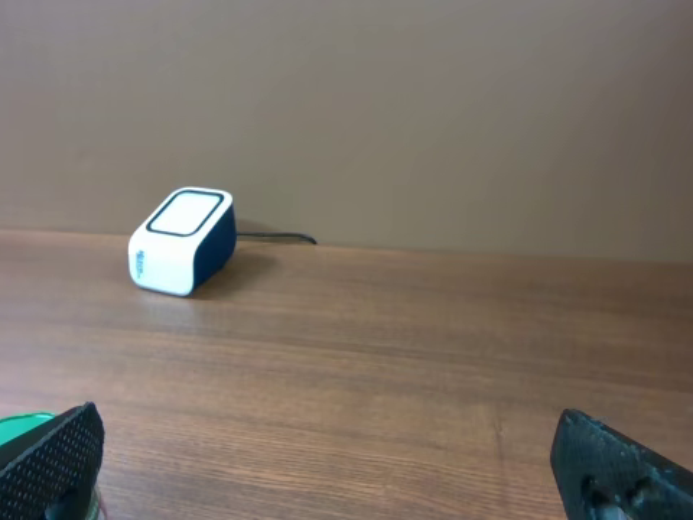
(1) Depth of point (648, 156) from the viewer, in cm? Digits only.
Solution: 54.7
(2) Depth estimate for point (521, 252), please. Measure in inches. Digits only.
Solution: 24.4
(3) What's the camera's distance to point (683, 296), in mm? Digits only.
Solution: 523
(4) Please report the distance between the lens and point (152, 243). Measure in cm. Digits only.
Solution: 50.5
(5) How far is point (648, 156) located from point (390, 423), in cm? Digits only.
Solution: 44.3
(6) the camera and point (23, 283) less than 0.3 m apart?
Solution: Nope.
